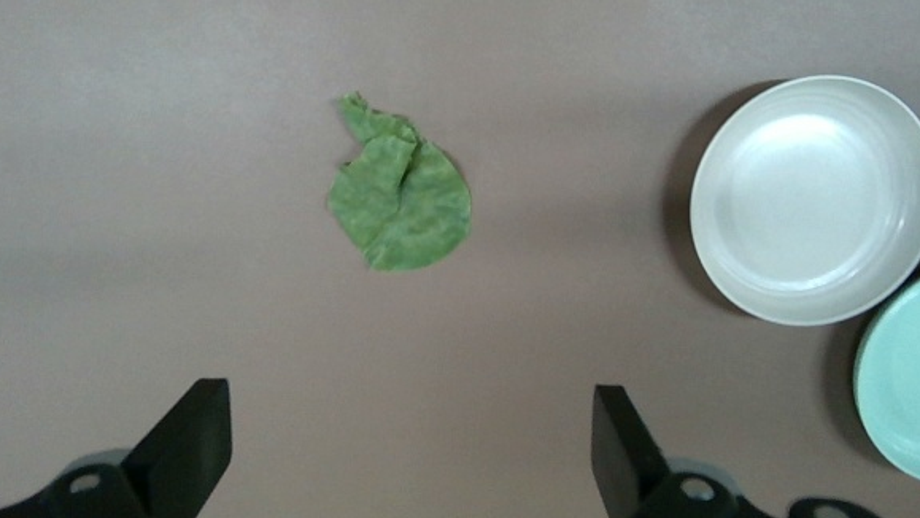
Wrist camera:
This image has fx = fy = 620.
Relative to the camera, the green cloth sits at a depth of 48.6 cm.
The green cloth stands 1.6 cm high.
